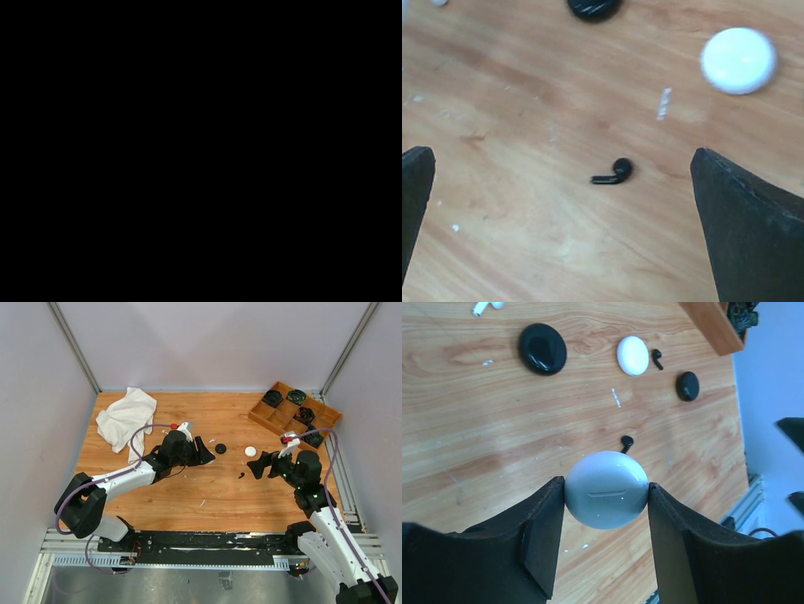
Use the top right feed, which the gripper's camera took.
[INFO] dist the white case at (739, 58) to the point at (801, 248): 24.2 cm
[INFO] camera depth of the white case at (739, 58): 30.4 cm
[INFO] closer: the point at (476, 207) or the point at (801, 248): the point at (801, 248)
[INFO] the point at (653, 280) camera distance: 30.0 cm
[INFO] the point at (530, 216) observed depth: 33.1 cm
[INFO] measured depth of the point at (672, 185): 31.2 cm
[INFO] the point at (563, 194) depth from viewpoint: 32.9 cm
